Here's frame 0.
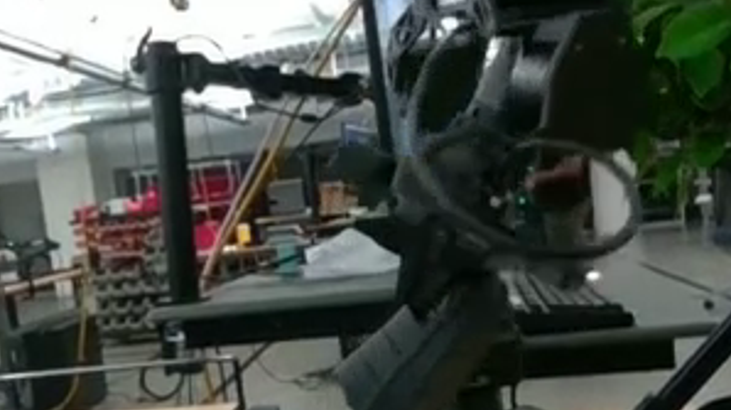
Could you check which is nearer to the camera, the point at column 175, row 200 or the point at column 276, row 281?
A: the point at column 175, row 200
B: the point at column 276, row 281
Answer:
A
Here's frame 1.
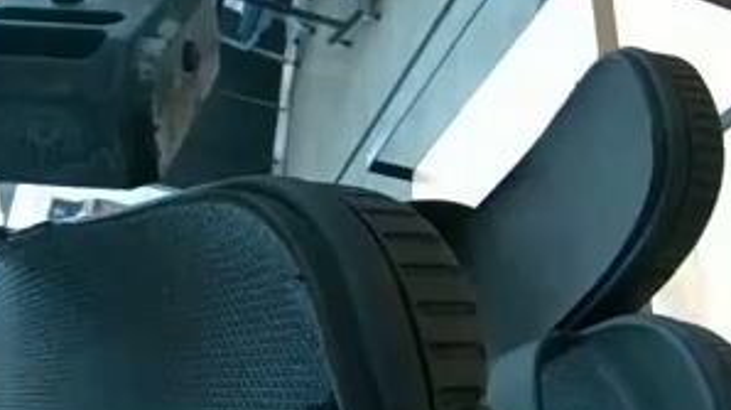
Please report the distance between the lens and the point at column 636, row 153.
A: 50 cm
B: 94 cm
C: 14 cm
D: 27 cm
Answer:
D
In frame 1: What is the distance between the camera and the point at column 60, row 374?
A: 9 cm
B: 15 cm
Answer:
B
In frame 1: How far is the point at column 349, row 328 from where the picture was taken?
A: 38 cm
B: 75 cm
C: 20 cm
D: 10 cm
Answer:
D
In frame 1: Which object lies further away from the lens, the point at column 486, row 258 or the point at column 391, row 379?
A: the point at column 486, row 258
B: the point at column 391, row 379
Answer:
A
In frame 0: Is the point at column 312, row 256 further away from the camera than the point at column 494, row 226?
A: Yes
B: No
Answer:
A
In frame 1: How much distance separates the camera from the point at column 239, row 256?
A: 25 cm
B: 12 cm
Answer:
B
